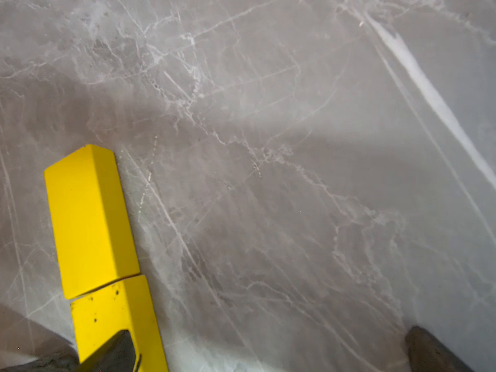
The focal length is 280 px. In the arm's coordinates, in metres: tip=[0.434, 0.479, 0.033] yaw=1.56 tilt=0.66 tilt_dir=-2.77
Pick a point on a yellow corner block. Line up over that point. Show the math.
Yellow corner block: pixel (95, 245)
Spot straight below the gripper: (285, 328)
Offset right in the image ~ -0.083 m
Offset up in the image ~ 0.030 m
Image right, in the arm's axes = (cos(yaw), sin(yaw)) = (cos(1.56), sin(1.56)) = (0.011, 1.000)
Image up, in the arm's axes = (-sin(yaw), cos(yaw)) = (-1.000, 0.011)
Move = offset right * image right + offset up * image up = -0.083 * (0.011, 1.000) + 0.030 * (-1.000, 0.011) = (-0.031, -0.083) m
Goal = tip + move = (0.434, 0.479) + (-0.031, -0.083) = (0.403, 0.396) m
Length of the move = sqrt((-0.031)**2 + (-0.083)**2) = 0.089 m
Lined up before the move (within 0.02 m)? 0.089 >= 0.02, so no
